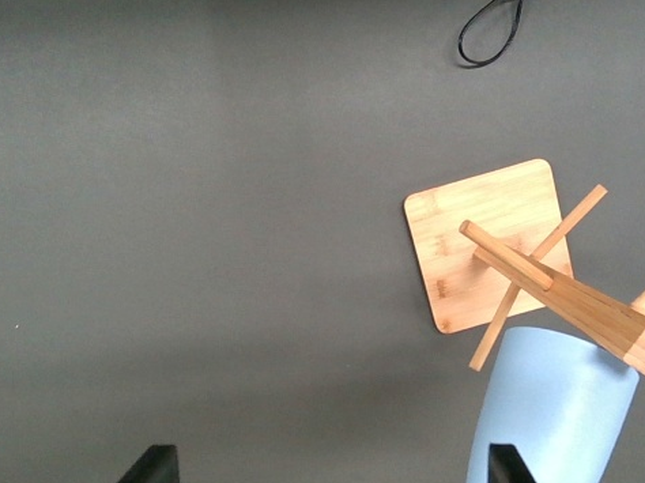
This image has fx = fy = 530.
<question>What's the as-the-crow-flies distance from pixel (162, 80) to pixel (461, 465)? In cm, please.</question>
<answer>about 54.9 cm</answer>
<question>What's the as-the-crow-flies distance from pixel (14, 419) to pixel (410, 63)? In cm, please.</question>
<answer>about 60.4 cm</answer>
<question>What's the as-the-crow-flies distance from pixel (354, 300) to pixel (393, 366)? In cm, please.</question>
<answer>about 9.1 cm</answer>
